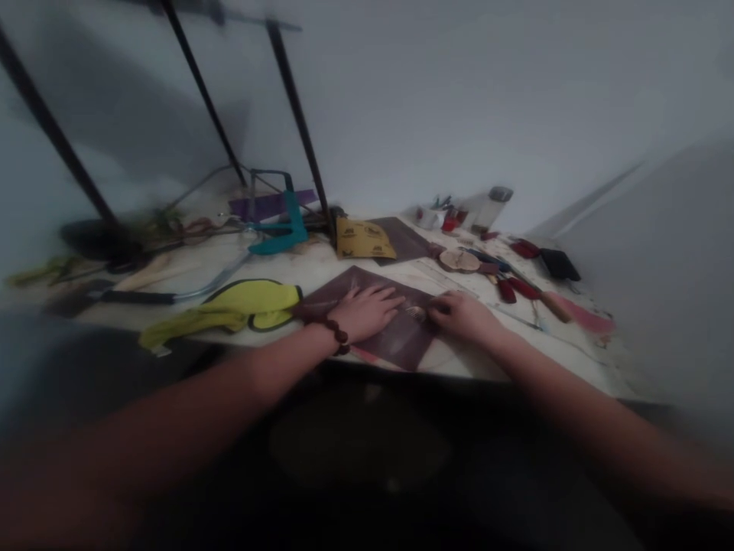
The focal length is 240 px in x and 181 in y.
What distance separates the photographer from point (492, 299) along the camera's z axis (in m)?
0.542

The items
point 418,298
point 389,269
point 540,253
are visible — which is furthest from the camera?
point 540,253

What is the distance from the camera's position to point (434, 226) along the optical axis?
0.756m

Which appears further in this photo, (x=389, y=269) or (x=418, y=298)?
(x=389, y=269)

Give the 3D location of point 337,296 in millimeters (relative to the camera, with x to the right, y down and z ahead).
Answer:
(-58, 59, 511)

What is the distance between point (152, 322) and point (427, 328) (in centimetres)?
46.5

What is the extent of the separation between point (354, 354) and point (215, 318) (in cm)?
24.2

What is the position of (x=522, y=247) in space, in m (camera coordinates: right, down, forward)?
(0.506, -0.123, 0.719)

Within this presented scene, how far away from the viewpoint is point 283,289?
0.480 metres

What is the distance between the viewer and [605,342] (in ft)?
1.506

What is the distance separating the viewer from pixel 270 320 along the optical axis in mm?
462

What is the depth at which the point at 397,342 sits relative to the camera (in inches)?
17.34

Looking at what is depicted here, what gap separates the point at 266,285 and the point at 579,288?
77.0 cm

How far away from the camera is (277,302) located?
18.51 inches

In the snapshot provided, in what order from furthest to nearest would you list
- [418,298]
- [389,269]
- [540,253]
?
1. [540,253]
2. [389,269]
3. [418,298]

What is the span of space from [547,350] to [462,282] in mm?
260

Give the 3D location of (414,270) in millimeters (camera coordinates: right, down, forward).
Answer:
(123, -17, 609)

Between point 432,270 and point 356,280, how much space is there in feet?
0.671

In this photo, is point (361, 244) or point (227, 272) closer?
point (227, 272)

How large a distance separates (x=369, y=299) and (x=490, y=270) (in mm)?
372

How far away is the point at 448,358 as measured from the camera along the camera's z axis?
41.2cm

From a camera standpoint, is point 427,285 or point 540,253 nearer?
point 427,285

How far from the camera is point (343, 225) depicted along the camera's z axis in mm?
654
